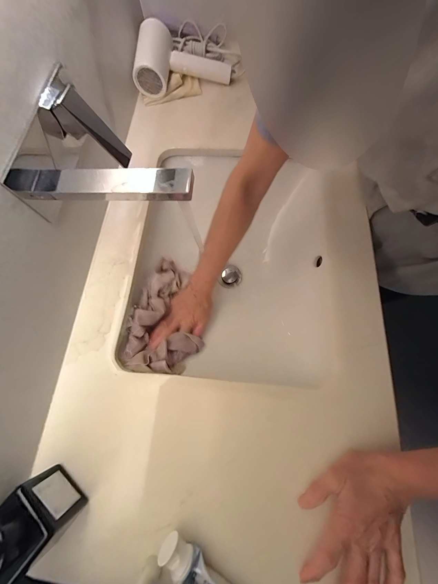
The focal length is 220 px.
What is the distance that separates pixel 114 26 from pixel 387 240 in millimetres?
665

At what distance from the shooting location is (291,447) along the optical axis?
311mm

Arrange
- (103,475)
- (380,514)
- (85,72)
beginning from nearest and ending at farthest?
(380,514) < (103,475) < (85,72)

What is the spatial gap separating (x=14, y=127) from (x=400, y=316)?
0.711 meters

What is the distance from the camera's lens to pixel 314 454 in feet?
0.989

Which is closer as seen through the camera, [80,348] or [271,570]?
[271,570]

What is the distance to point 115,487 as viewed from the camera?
0.996ft

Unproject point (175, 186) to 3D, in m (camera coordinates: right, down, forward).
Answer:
(-0.050, -0.122, 0.259)

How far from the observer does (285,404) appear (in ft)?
1.074

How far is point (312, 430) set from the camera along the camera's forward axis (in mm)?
313

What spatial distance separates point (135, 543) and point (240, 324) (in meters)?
0.341

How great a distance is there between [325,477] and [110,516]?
28.1 centimetres

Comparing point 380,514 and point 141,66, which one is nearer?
point 380,514

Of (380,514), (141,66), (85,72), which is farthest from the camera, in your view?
(141,66)

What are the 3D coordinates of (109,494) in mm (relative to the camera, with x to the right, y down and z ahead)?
(-147, 272, 300)

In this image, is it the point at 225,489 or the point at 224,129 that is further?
the point at 224,129

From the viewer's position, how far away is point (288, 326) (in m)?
0.421

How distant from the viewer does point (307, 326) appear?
15.90 inches

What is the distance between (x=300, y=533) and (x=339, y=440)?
0.115 metres

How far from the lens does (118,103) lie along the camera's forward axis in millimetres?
522

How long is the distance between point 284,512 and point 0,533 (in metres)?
0.309

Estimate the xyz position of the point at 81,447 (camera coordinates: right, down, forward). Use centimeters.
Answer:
(-19.7, 22.4, 32.1)

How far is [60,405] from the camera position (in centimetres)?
33.1
